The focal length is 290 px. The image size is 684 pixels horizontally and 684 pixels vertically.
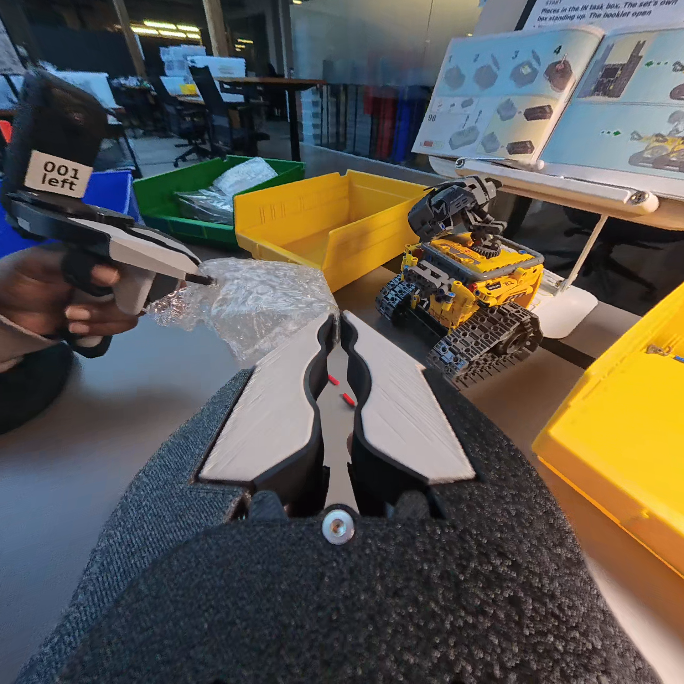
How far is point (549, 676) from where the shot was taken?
3.7 cm

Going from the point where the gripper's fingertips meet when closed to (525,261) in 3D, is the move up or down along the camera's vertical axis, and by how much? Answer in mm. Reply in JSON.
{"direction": "up", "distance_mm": 63}

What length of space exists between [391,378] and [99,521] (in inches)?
9.94

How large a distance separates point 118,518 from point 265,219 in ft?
1.717

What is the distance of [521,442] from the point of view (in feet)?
0.847

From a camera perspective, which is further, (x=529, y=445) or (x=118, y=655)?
(x=529, y=445)

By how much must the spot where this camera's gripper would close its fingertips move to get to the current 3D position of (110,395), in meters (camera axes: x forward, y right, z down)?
(0.137, -0.233, 0.069)

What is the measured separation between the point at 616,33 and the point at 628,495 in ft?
1.355

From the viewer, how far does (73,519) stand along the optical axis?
208 mm

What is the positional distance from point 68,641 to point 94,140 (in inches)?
12.58

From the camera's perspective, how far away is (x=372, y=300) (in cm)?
42.4

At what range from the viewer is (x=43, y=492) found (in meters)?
0.222

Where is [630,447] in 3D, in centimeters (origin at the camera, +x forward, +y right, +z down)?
(25.4, 25.6, 9.4)

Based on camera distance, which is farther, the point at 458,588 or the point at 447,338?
the point at 447,338

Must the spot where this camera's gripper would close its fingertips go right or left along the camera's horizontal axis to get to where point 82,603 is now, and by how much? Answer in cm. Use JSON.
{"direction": "left", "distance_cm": 4.1}

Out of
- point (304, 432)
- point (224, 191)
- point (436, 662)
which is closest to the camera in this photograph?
point (436, 662)

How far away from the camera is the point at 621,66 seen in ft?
0.902

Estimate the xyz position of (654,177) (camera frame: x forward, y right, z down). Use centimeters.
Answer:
(26.5, 28.9, -15.2)

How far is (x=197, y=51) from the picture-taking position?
3.943 metres

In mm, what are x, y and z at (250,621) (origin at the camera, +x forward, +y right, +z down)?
(41, -13, 40)

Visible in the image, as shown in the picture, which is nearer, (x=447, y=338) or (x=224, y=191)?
(x=447, y=338)

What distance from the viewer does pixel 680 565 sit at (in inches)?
6.62

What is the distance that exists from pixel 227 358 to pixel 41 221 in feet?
0.611

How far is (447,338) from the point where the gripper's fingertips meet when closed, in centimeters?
17.4

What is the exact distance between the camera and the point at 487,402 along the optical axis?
0.291 metres

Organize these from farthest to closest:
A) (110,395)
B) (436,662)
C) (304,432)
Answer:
1. (110,395)
2. (304,432)
3. (436,662)

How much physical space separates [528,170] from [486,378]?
24.5 cm
